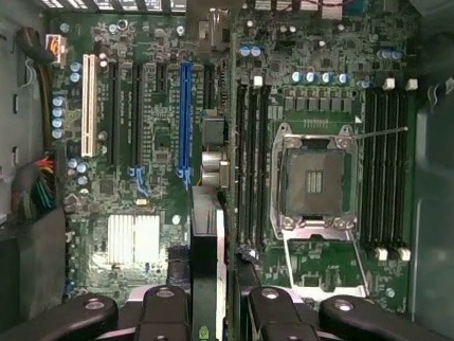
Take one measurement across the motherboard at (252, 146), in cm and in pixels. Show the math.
Physical size ≈ 31.4 cm
Edge pixels: (56, 140), (412, 152)
Size in pixels = √((412 − 56)² + (152 − 140)²) = 356 px
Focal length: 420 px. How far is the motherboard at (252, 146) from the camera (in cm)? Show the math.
Depth = focal length × physical size / size in pixels = 420 × 31.4 / 356 = 37.0 cm
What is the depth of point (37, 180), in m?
0.31
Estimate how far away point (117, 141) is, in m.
0.36
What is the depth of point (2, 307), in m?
0.24
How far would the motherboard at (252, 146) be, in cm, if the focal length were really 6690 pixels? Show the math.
Depth = focal length × physical size / size in pixels = 6690 × 31.4 / 356 = 590.1 cm
